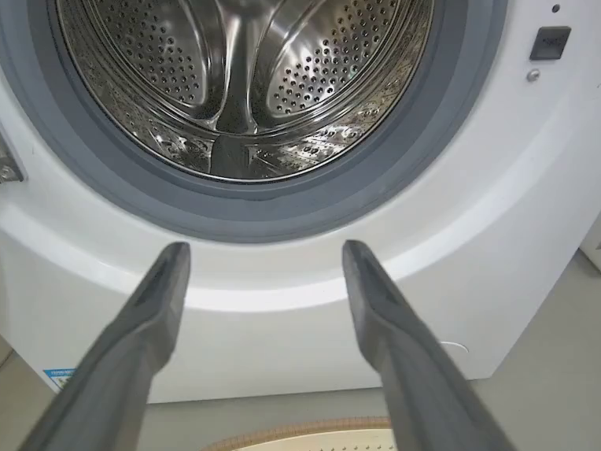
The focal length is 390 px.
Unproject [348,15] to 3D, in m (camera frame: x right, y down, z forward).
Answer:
(0.074, -0.330, 0.609)

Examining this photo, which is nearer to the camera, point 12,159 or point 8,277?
point 12,159

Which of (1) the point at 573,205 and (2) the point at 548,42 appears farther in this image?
(1) the point at 573,205

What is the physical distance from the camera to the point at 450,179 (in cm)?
34.3

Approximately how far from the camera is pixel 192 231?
0.35 m

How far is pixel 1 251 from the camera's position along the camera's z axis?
0.32 metres

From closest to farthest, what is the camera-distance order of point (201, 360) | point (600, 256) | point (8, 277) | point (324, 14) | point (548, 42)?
point (548, 42) → point (8, 277) → point (201, 360) → point (324, 14) → point (600, 256)

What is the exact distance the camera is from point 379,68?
0.64 metres

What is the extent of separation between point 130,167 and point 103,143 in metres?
0.03

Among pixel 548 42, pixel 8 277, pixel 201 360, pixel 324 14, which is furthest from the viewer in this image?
pixel 324 14

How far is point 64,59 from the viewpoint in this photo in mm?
299

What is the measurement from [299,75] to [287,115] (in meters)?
0.07

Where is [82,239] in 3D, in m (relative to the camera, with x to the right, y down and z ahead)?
(-0.203, 0.013, 0.344)

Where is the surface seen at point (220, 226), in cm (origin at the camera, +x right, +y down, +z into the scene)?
(-7.5, 0.1, 35.2)

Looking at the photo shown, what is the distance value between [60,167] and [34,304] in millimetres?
164

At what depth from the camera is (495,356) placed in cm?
52.1

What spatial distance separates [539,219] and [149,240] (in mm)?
356

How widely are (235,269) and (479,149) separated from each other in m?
0.25

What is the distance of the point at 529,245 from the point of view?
1.232 ft

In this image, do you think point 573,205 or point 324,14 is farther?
point 324,14

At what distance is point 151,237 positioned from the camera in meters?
0.35

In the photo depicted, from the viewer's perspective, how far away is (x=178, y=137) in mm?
657

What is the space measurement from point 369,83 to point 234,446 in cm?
56.1
